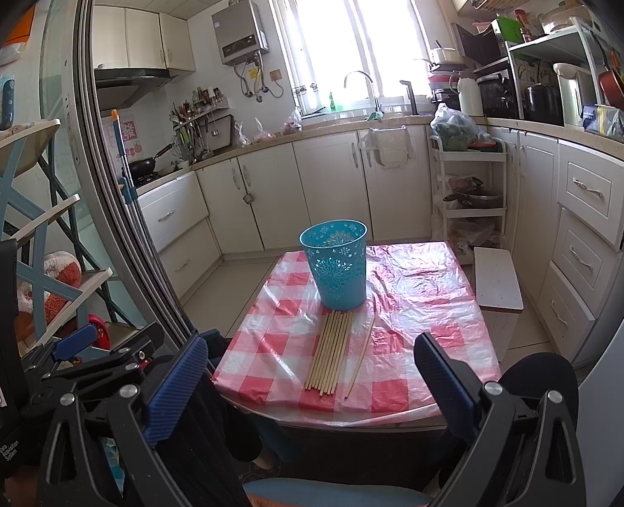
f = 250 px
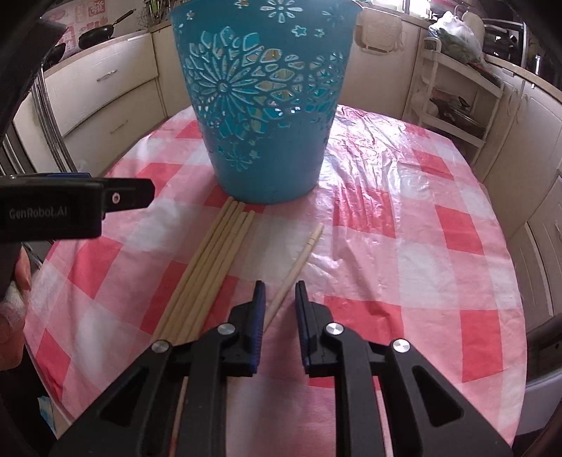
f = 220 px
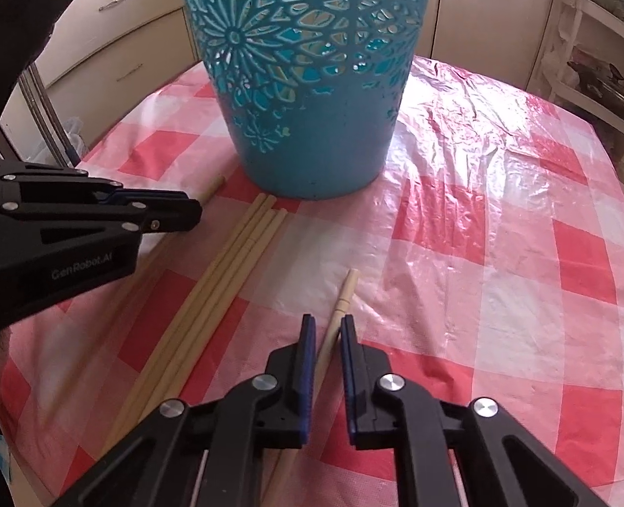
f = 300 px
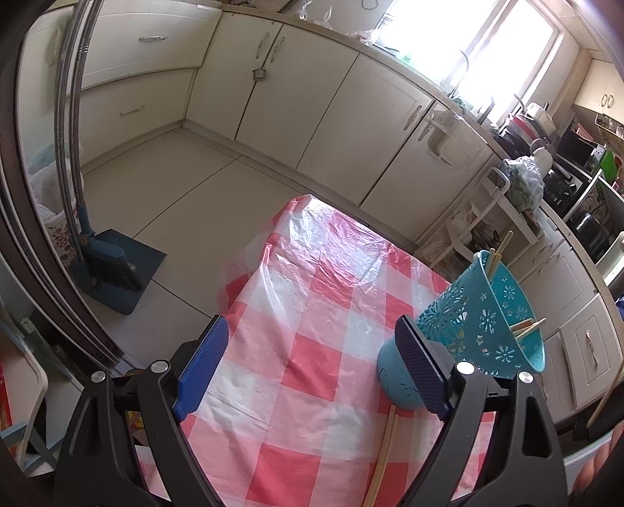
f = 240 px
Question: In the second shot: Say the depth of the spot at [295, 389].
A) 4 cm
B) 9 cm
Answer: B

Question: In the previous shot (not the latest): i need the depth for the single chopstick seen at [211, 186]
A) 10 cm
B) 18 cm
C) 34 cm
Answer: B

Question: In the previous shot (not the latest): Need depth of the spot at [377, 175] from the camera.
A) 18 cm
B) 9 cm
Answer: A

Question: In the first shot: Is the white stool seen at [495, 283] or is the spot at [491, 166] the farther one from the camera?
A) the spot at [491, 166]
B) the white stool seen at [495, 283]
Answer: A

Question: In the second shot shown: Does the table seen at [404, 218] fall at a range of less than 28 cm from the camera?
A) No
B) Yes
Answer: B

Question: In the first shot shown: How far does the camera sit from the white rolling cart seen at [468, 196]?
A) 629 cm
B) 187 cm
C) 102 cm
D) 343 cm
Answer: C

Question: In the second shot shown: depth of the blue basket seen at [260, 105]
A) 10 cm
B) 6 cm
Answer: A

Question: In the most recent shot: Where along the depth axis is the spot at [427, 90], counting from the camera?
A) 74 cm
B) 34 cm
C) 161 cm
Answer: A

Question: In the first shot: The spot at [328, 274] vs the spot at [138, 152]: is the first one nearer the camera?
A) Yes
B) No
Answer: A

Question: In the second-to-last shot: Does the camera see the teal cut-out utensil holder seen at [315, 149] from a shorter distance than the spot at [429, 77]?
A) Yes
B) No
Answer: A

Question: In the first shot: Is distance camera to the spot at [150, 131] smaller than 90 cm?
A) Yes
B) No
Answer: B

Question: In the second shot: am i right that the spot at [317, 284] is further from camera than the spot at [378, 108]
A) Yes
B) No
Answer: B

